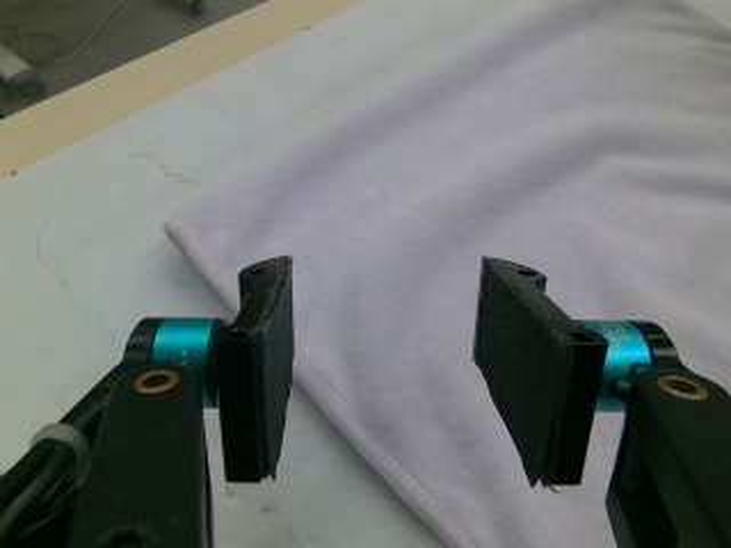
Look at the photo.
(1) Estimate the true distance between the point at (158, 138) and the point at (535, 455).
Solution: ~24.7 centimeters
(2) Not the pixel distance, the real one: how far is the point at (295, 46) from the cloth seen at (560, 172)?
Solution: Best guess: 17.9 centimeters.
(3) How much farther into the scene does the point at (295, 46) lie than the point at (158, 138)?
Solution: by 5.3 centimeters
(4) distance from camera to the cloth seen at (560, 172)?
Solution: 26.4 centimeters, roughly.
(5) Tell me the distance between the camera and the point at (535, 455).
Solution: 7.9 centimeters from the camera.
